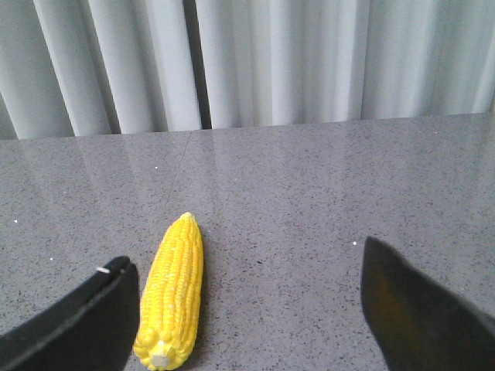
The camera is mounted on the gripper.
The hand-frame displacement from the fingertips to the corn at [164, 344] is 2 inches to the left, 6 inches down and 5 inches forward.
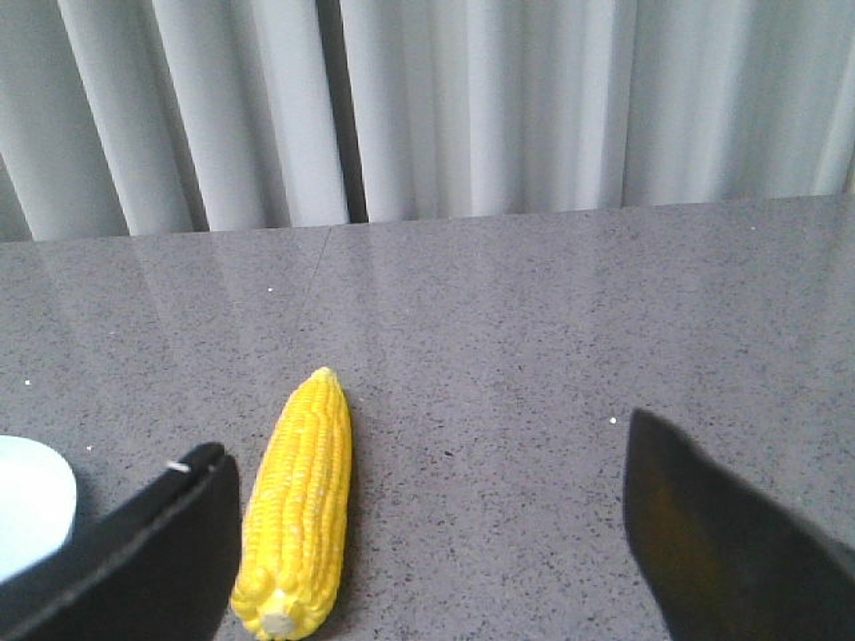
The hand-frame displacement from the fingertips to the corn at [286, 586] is 2 inches to the left, 6 inches down and 5 inches forward.
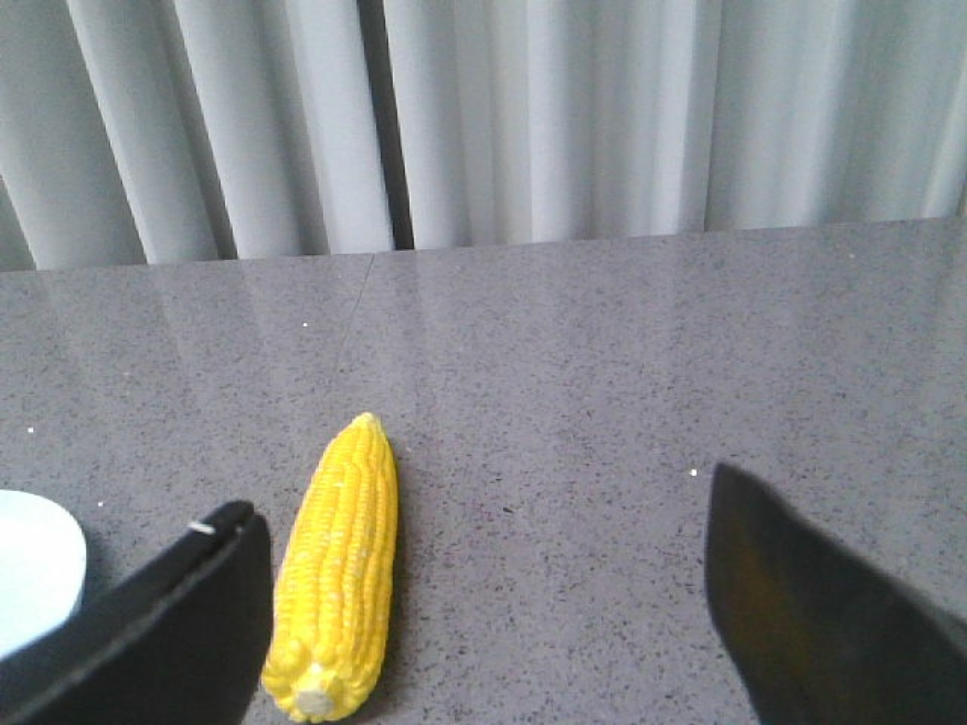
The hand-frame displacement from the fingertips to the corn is 2 inches to the left, 5 inches down and 6 inches forward.
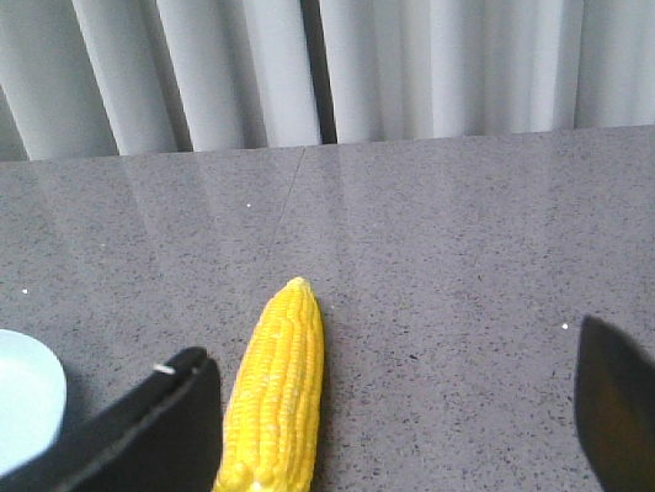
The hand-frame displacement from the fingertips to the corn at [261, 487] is 2 inches to the left, 6 inches down and 5 inches forward.
